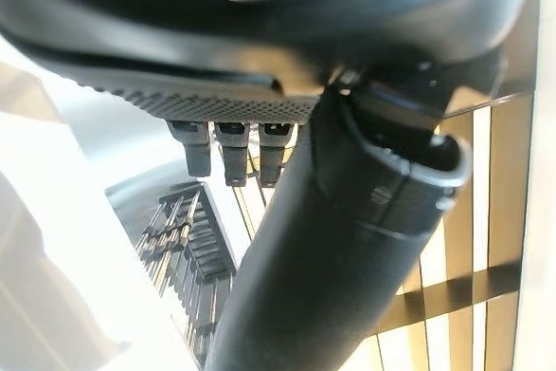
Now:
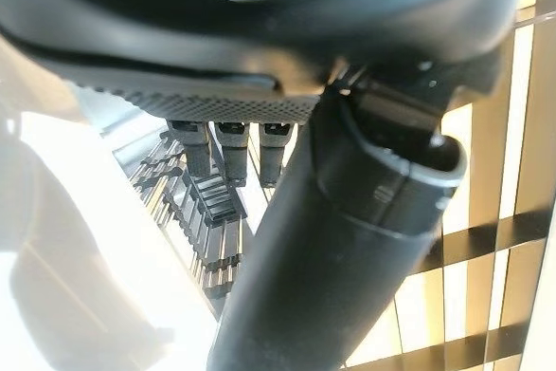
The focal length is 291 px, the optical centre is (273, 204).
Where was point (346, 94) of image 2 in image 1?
on the gripper
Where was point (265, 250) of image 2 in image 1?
on the gripper
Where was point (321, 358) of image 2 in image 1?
on the gripper
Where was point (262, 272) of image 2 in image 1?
on the gripper
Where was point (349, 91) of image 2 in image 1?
on the gripper
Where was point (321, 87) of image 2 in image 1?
on the gripper
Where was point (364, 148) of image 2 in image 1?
on the gripper
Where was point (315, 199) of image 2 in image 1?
on the gripper
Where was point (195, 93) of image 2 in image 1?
on the gripper
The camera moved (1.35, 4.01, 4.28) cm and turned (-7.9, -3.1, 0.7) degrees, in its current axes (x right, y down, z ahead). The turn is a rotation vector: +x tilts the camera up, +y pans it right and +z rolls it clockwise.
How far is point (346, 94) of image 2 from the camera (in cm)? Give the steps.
Match in image 1: it moves with the camera, so can't triangulate
Depth ≈ 5.7 cm
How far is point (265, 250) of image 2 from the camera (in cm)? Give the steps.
Match in image 1: it moves with the camera, so can't triangulate
Depth ≈ 7.1 cm
